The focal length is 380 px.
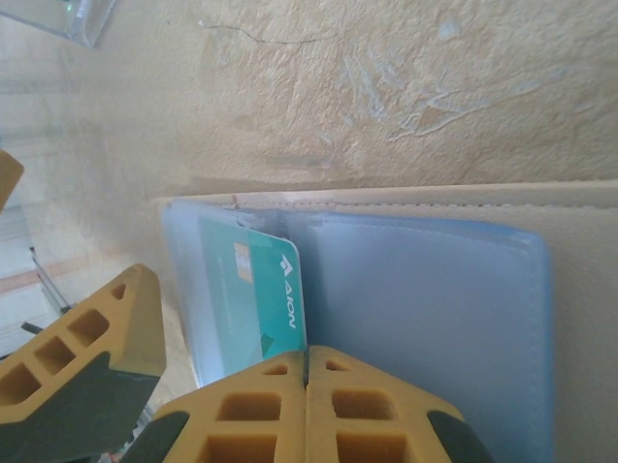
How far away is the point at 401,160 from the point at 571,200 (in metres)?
0.031

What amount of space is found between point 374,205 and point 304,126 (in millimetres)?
28

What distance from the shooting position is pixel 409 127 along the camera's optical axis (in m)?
0.073

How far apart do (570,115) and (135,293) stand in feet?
0.426

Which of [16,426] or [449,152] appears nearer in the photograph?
[449,152]

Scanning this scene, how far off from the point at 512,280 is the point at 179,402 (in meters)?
0.060

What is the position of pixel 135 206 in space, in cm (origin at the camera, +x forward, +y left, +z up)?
(19.8, 9.1, 1.3)

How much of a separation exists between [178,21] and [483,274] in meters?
0.119

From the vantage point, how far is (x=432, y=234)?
0.233 feet

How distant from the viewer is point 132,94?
0.534 ft

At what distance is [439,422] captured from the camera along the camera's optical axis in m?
0.061

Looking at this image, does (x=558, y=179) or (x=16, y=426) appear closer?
(x=558, y=179)

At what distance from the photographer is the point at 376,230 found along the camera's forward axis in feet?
0.263

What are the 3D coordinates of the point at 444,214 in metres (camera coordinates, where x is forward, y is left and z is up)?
(0.070, -0.025, 0.003)

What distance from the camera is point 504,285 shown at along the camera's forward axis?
0.063 meters

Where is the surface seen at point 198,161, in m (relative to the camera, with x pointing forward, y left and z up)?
(0.136, 0.040, 0.025)

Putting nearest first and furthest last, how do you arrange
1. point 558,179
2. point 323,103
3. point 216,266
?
point 558,179, point 323,103, point 216,266

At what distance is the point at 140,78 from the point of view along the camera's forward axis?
15.3cm

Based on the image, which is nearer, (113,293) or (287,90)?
(287,90)

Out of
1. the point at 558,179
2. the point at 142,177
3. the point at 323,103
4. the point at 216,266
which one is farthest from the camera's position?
the point at 142,177

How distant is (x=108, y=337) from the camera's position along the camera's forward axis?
0.392ft

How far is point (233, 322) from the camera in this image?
0.130 m

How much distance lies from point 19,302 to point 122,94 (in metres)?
0.631
